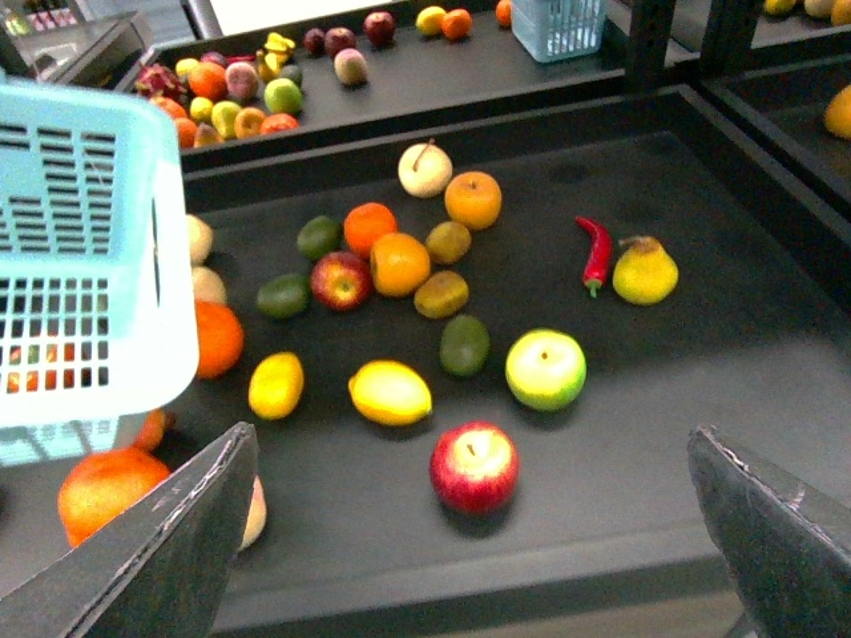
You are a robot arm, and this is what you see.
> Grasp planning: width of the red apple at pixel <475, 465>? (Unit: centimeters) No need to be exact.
~8 cm
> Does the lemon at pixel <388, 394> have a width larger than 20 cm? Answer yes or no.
No
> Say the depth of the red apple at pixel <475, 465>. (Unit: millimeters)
~473 mm
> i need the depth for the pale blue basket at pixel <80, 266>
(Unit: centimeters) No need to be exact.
~56 cm
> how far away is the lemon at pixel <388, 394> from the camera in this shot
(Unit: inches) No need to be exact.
~22 in
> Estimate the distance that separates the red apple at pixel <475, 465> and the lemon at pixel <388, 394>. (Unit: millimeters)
~136 mm
